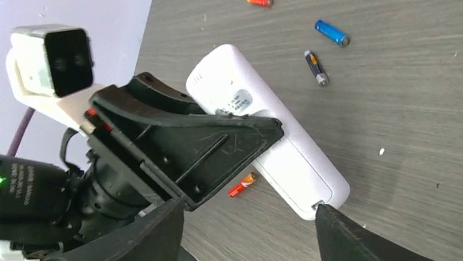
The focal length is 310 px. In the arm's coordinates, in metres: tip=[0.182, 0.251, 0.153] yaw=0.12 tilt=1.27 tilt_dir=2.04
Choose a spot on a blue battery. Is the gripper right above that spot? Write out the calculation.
Blue battery: pixel (340, 37)
Where the gripper would land: (380, 224)
Offset right in the picture ≈ -0.013 m
Offset up in the picture ≈ 0.165 m
Picture right, in the arm's axes = (cos(yaw), sin(yaw)) = (cos(0.12), sin(0.12)) = (0.993, 0.120)
Picture up, in the arm's axes = (-sin(yaw), cos(yaw)) = (-0.120, 0.993)
Move = offset right · picture right + offset up · picture up = -0.013 · (0.993, 0.120) + 0.165 · (-0.120, 0.993) = (-0.033, 0.162) m
Target = tip + move = (0.182, 0.251) + (-0.033, 0.162) = (0.149, 0.413) m
Distance to move = √((-0.033)² + 0.162²) = 0.165 m
Lined up (within 0.02 m)? 0.165 ≥ 0.02, so no
